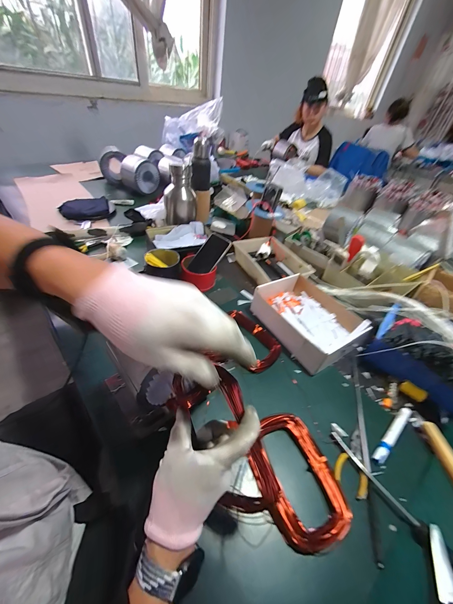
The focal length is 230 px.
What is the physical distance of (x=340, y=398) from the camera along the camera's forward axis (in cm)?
50.0

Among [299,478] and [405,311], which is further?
[405,311]

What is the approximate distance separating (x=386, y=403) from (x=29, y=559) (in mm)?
611

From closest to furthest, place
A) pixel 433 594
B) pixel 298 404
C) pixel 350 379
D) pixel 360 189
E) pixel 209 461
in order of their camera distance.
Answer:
pixel 209 461 < pixel 433 594 < pixel 298 404 < pixel 350 379 < pixel 360 189

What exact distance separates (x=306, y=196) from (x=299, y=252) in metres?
0.687

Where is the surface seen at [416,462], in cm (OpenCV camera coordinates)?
(34.8, 29.4, 42.6)

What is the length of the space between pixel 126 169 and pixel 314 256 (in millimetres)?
986

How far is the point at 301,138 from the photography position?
1955 millimetres

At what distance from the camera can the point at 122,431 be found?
0.386m

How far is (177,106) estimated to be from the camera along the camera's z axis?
2.122 m

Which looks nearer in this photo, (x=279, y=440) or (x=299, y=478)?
(x=299, y=478)

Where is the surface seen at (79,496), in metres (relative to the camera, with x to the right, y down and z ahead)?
(-0.250, 0.333, 0.397)

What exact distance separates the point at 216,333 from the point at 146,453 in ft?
0.981

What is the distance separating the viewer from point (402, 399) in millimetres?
510

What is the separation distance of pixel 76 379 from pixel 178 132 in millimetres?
1635

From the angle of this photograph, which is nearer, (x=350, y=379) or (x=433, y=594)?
(x=433, y=594)

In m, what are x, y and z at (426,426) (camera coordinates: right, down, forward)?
(0.389, 0.242, 0.453)

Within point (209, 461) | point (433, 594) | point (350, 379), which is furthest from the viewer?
point (350, 379)

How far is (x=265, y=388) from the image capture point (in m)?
0.495

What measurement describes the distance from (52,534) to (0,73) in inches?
96.14

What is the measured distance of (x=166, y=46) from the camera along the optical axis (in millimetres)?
1637

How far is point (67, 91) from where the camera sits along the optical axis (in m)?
1.669

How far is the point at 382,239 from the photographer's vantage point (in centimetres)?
82.0
